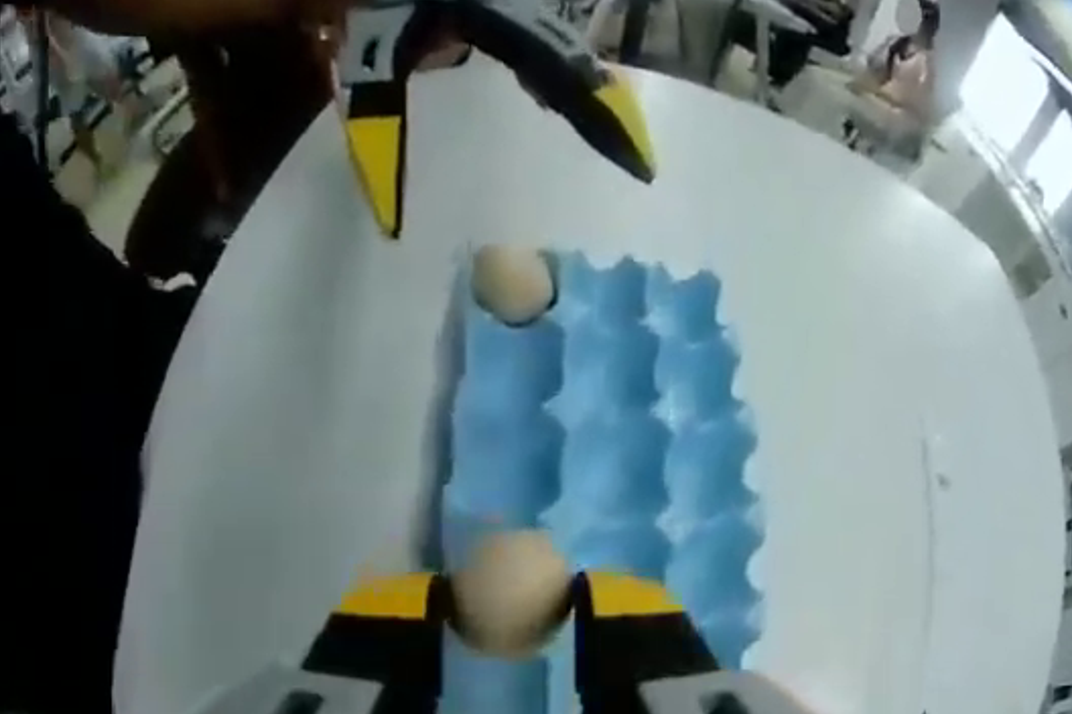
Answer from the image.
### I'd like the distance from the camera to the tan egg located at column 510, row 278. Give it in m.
0.196

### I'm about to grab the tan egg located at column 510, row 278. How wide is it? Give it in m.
0.040

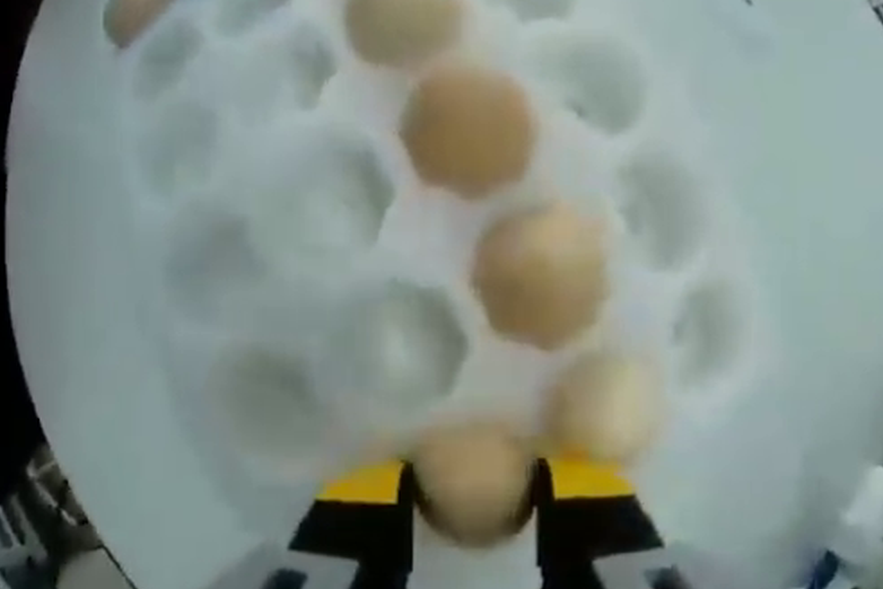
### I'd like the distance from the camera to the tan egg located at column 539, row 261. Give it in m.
0.102

